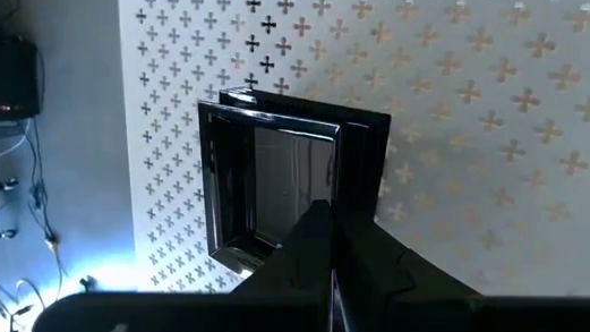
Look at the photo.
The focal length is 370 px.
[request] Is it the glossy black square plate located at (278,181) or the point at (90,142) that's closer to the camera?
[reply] the glossy black square plate located at (278,181)
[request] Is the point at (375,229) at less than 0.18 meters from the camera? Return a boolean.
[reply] true
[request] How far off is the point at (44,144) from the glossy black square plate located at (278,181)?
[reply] 282.8 centimeters
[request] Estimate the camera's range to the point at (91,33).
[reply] 187.1 centimeters
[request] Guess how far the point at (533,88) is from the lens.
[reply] 10.4 centimeters
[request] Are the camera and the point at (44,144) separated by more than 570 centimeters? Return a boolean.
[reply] false
